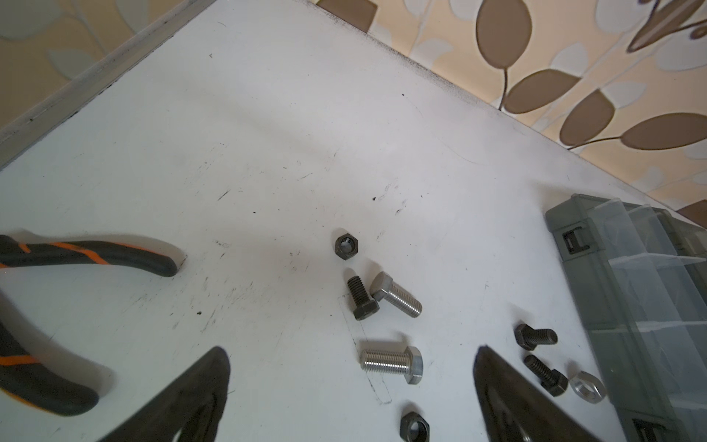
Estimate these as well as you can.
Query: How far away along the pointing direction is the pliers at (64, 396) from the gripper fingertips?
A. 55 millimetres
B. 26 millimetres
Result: B.
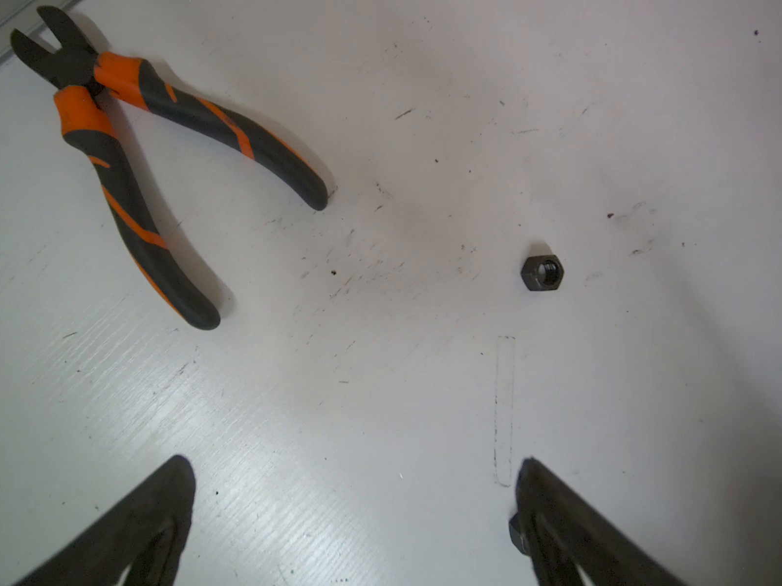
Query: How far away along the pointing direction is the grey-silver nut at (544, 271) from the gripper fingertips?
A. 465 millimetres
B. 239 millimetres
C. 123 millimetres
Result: C.
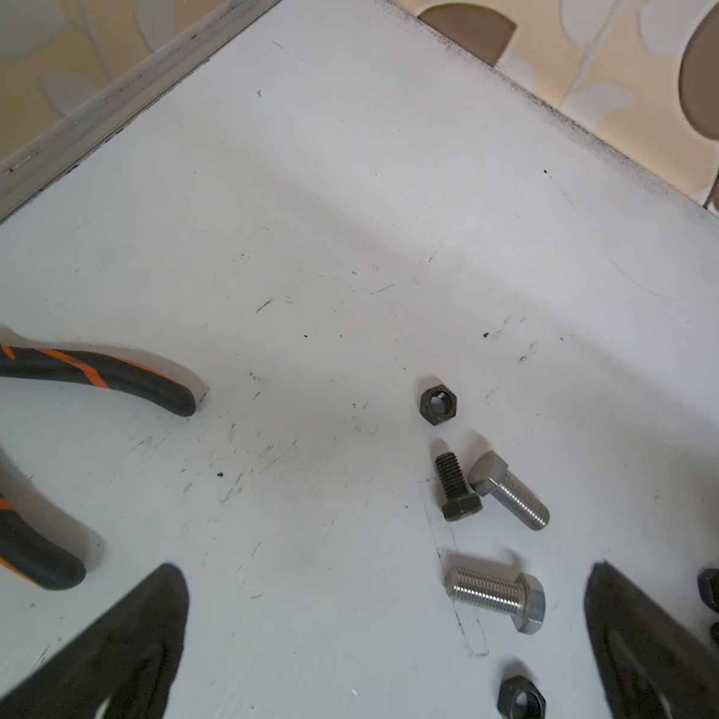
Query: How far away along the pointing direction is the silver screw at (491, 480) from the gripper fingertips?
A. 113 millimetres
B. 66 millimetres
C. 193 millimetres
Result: A.
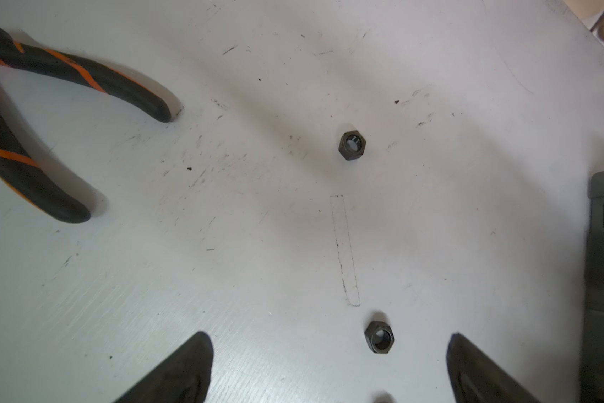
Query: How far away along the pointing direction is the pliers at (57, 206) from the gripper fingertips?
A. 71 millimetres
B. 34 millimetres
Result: A.
